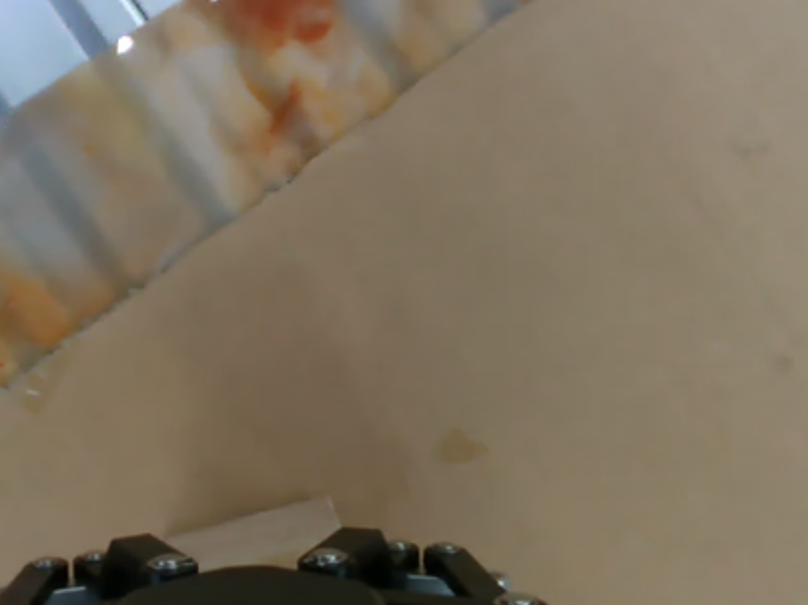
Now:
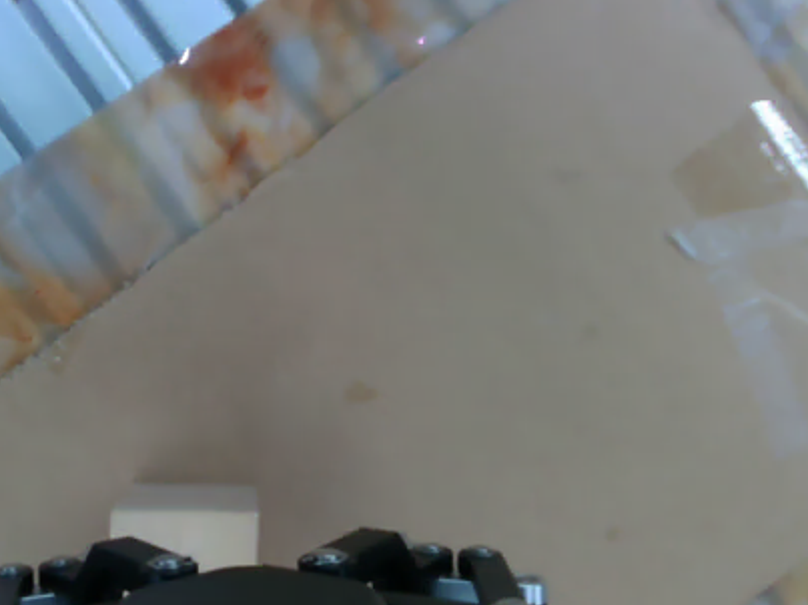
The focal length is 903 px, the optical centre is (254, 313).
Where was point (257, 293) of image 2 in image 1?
[311, 306]
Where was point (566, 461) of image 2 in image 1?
[742, 548]
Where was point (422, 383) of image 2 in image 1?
[539, 435]
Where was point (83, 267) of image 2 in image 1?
[73, 267]
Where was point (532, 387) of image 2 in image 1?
[695, 443]
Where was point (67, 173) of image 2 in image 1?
[54, 139]
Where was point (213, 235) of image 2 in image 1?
[251, 225]
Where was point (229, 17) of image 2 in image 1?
out of view
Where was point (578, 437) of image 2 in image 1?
[759, 514]
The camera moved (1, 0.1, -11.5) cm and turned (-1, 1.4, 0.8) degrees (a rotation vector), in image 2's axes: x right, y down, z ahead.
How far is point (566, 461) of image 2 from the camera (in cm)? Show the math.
Same point in image 1: (742, 548)
Lens distortion: small
With the camera's turn undone = (742, 548) rotated by (1, -1.4, -0.8) degrees = (715, 522)
Disparity in x = 715 − 566 = 149 px
Pixels from centre = 715 − 254 = 461 px
Depth = (focal length × move right − pixels from centre × move ahead) / disparity = (903 × 1 − 461 × (-11.5)) / 149 = (903 − (-5301.5)) / 149 = 6204.5 / 149 = 41.6 cm
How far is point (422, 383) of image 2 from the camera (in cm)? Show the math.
Same point in image 1: (539, 435)
Lens distortion: small
With the camera's turn undone = (539, 435) rotated by (1, -1.4, -0.8) degrees = (516, 414)
Disparity in x = 516 − 422 = 94 px
Pixels from centre = 516 − 254 = 262 px
Depth = (focal length × move right − pixels from centre × move ahead) / disparity = (903 × 1 − 262 × (-11.5)) / 94 = (903 − (-3013)) / 94 = 3916 / 94 = 41.7 cm
